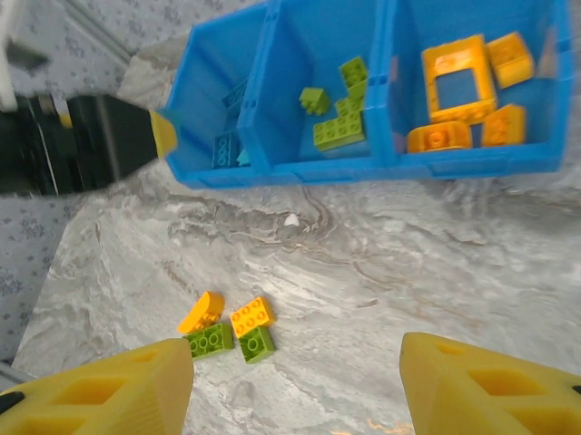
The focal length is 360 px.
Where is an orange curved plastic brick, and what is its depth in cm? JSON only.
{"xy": [204, 314], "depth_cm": 44.4}
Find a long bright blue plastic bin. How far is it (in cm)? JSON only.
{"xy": [287, 45], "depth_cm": 47.2}
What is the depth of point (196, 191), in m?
0.57
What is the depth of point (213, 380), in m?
0.44
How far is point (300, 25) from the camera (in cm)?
48.0
